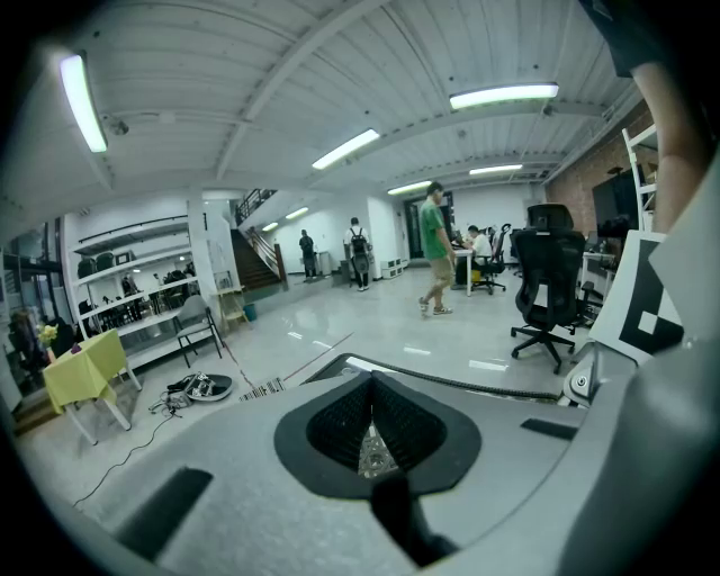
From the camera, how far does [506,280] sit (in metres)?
3.108

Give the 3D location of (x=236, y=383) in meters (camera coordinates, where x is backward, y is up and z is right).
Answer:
(-1.221, -0.871, -1.198)

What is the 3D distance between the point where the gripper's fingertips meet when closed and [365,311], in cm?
256.7

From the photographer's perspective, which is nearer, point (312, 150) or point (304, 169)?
point (312, 150)

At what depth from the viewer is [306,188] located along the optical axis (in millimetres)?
3555

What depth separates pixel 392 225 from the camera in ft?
17.198

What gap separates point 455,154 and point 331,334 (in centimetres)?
429.4

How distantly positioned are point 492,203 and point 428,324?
4.899 m

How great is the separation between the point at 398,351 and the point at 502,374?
0.896m

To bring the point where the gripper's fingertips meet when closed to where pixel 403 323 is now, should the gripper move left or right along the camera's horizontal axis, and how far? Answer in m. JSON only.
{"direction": "right", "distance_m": 0.441}

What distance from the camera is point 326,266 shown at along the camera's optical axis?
5.046 meters

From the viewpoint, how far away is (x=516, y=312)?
5.908 feet

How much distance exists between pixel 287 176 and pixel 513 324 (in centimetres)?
468.4

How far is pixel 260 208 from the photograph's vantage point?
4.659 metres

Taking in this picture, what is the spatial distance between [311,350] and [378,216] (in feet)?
13.395

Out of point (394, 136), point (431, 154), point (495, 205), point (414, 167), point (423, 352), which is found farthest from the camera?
point (495, 205)

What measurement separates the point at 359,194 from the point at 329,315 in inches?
131.43

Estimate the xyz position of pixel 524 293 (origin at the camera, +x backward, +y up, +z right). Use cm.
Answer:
(-104.0, -3.6, 121.1)

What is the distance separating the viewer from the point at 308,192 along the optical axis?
12.376ft

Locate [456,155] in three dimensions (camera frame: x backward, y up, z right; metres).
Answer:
(-2.951, 2.931, 1.954)

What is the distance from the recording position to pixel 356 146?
193.9 cm

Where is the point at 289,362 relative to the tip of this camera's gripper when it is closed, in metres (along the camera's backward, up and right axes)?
(-1.417, -0.685, -0.778)

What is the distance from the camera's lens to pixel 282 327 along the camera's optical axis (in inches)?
92.90

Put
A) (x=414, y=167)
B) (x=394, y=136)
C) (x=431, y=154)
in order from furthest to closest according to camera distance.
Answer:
(x=414, y=167) → (x=431, y=154) → (x=394, y=136)

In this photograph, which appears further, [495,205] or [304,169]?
[495,205]

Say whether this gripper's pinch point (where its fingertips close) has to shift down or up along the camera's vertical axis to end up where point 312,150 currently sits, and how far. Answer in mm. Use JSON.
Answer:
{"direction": "up", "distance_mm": 2440}

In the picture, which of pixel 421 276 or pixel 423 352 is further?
pixel 421 276
